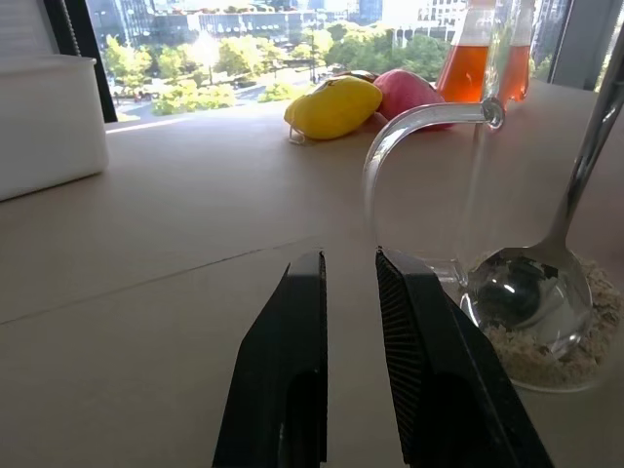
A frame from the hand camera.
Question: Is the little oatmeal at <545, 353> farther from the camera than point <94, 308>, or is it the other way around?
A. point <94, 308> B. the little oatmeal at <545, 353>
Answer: A

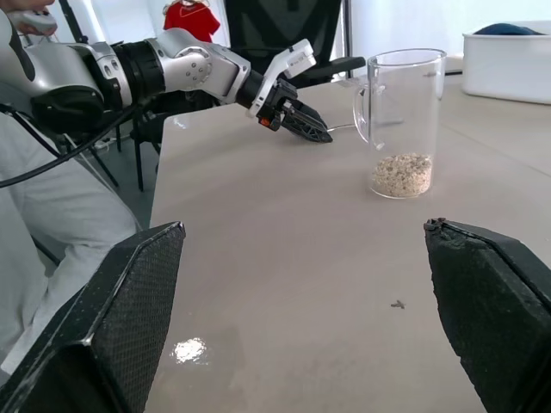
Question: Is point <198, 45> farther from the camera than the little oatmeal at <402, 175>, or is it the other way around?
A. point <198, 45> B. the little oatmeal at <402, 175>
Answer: A

